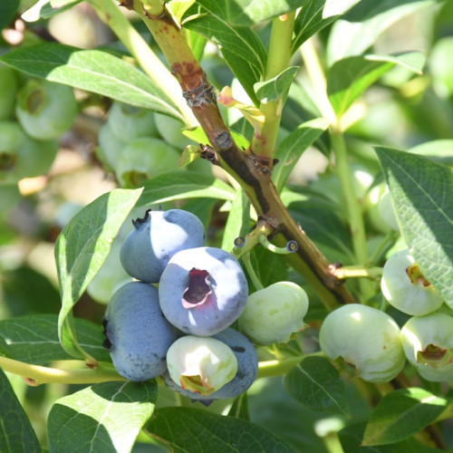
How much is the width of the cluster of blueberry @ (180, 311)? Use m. It's about 0.032 m across.
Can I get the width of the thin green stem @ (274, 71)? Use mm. About 4 mm, judging by the image.
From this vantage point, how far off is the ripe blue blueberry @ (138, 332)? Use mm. About 186 mm.
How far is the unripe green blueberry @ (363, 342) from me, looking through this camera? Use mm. Its depth is about 200 mm.
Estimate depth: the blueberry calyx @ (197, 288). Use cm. It's about 18.1 cm away.
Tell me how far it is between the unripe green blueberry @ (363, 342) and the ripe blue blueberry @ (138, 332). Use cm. My estimate is 4.1 cm.
